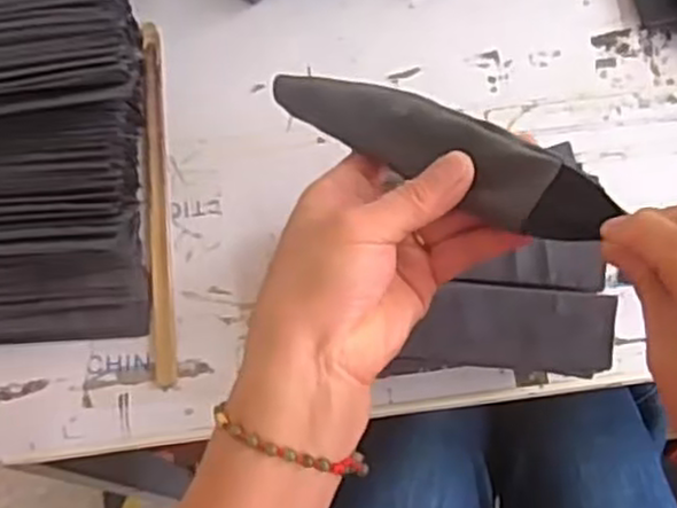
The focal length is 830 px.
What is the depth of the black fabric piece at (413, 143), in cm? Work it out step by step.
Edge pixels: (277, 76), (602, 228)
True size ≈ 16.5 cm
Size in the image = √((602 − 277)² + (228 − 76)²) = 359 px
Depth = focal length × true size / size in the image = 830 × 16.5 / 359 = 38.1 cm
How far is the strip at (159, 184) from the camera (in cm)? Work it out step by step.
Edge pixels: (154, 26), (163, 390)
True size ≈ 25.4 cm
Size in the image = √((163 − 154)² + (390 − 26)²) = 364 px
Depth = focal length × true size / size in the image = 830 × 25.4 / 364 = 57.9 cm
